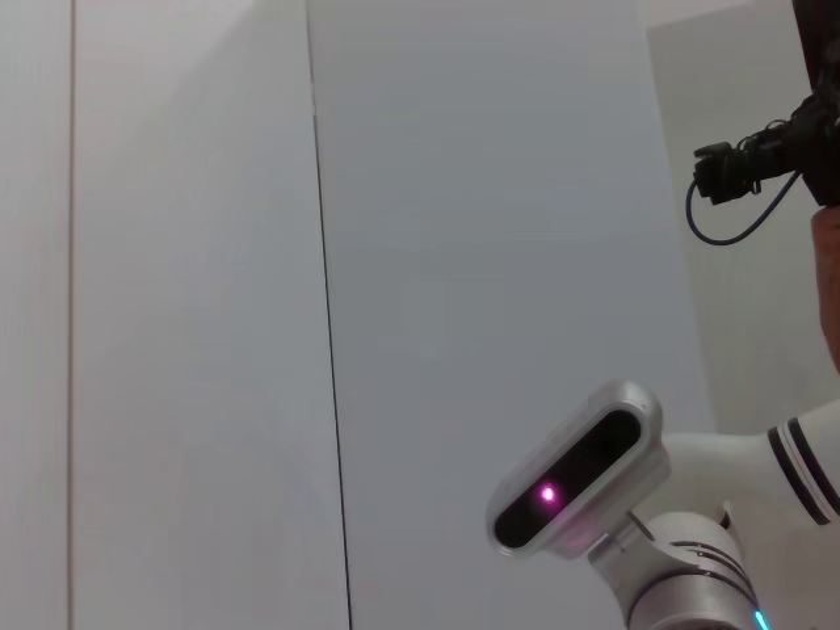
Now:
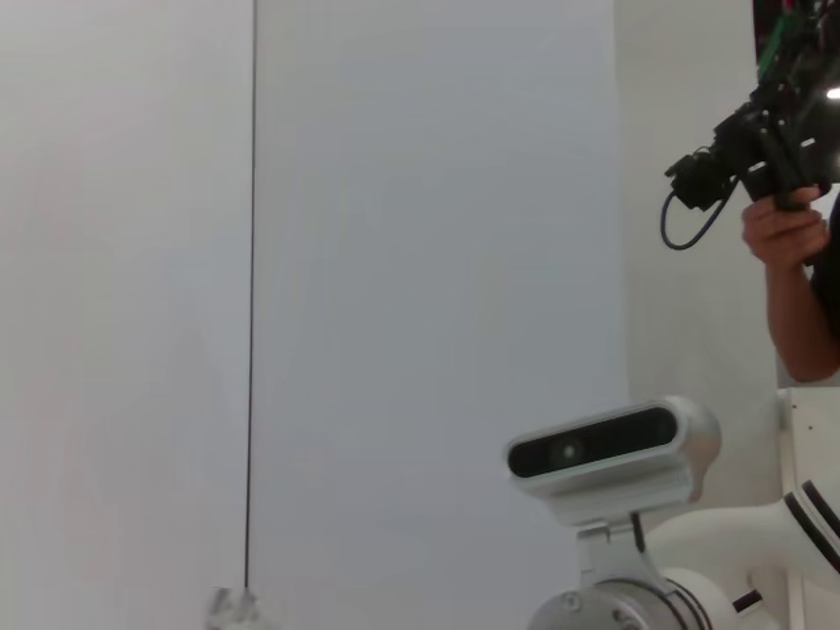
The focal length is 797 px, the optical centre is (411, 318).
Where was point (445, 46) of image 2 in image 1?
[496, 130]
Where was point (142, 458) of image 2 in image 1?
[247, 553]
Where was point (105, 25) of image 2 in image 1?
[184, 157]
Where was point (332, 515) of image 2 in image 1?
[435, 596]
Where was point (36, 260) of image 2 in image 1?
[138, 375]
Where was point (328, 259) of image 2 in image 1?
[406, 342]
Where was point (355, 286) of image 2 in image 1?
[433, 366]
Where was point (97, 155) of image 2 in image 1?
[186, 273]
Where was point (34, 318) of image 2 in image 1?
[141, 428]
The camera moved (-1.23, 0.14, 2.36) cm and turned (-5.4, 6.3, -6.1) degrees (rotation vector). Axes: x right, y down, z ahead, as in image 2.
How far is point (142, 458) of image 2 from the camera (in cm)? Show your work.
Same point in image 1: (247, 553)
Lens distortion: small
With the camera's turn undone = (247, 553) rotated by (5.4, -6.3, 6.1) degrees = (137, 456)
Disparity in x = 137 - 142 = -5 px, too small to triangulate
Depth by eye: about 62.9 cm
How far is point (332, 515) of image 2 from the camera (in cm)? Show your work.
Same point in image 1: (435, 596)
Lens distortion: small
With the camera's turn undone = (435, 596) rotated by (5.4, -6.3, 6.1) degrees = (323, 512)
Disparity in x = 323 - 332 = -9 px, too small to triangulate
Depth by eye: about 79.0 cm
